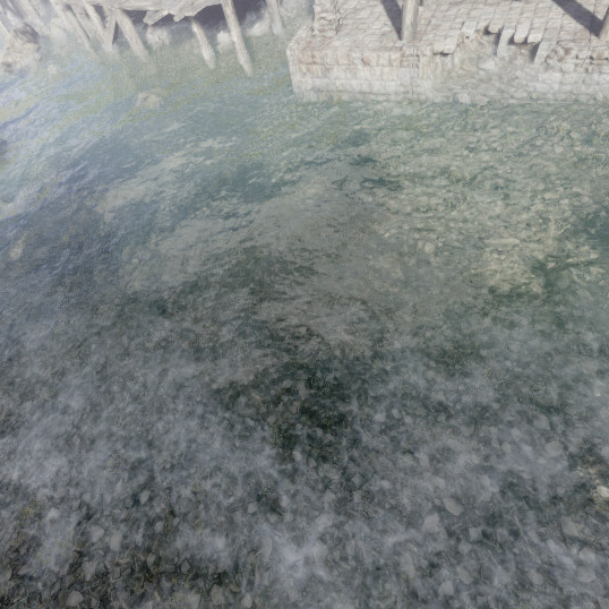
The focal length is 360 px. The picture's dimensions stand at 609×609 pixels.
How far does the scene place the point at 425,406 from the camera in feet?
21.7

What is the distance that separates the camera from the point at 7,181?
46.7 feet

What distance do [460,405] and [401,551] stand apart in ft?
8.11

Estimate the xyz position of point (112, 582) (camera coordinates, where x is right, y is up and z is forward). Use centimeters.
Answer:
(-304, -437, 565)

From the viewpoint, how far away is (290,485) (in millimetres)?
6232

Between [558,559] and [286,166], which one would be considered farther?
[286,166]

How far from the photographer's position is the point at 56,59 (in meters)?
20.5

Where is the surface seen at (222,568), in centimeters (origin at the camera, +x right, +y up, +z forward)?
(-128, -406, 562)

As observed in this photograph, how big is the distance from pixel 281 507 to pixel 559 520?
4060 millimetres

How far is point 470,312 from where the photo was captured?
7.43 metres

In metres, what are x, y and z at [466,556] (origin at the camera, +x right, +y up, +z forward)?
(2.28, -3.56, 5.38)

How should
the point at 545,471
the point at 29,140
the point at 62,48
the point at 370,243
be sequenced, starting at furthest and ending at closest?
1. the point at 62,48
2. the point at 29,140
3. the point at 370,243
4. the point at 545,471

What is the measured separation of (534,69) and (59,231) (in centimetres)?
1480

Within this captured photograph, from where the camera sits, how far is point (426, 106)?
10.9 m

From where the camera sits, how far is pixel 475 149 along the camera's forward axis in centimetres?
969

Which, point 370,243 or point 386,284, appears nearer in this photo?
point 386,284

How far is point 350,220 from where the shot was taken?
369 inches

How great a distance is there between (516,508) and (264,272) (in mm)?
6549

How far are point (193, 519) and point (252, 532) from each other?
1084 millimetres

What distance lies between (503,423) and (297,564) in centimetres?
396

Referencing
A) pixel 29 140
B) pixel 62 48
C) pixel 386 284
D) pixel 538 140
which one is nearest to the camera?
pixel 386 284

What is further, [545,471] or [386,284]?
[386,284]

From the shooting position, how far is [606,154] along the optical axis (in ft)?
28.7
